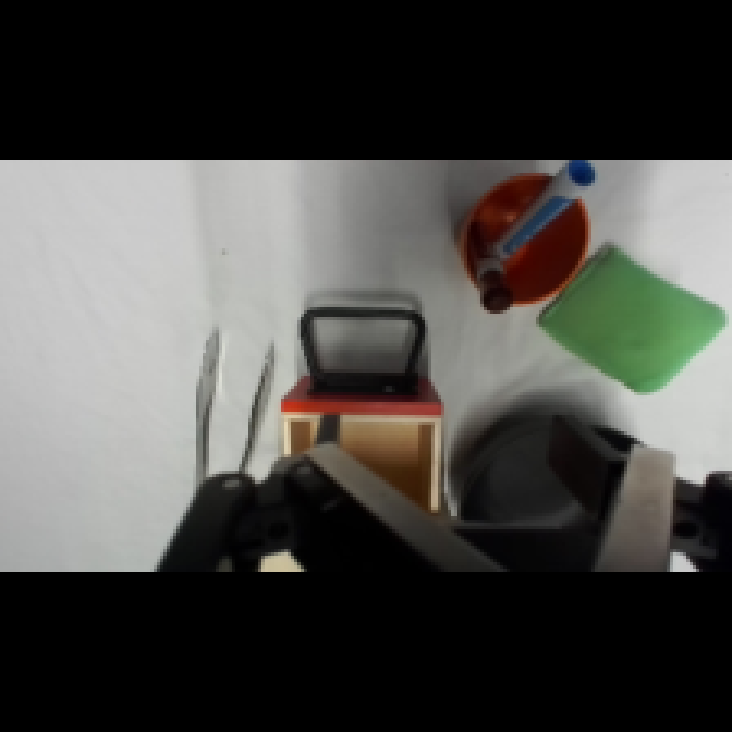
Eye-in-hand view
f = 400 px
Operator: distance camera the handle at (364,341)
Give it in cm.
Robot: Close to 37 centimeters.
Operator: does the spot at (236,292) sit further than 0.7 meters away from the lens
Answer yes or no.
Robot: No
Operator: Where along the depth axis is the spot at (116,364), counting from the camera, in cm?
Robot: The depth is 38 centimeters.
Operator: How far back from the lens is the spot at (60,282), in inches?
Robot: It's about 14 inches away.
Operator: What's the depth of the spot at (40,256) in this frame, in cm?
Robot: 36 centimeters or so.
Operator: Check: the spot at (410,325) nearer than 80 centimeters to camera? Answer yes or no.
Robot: Yes
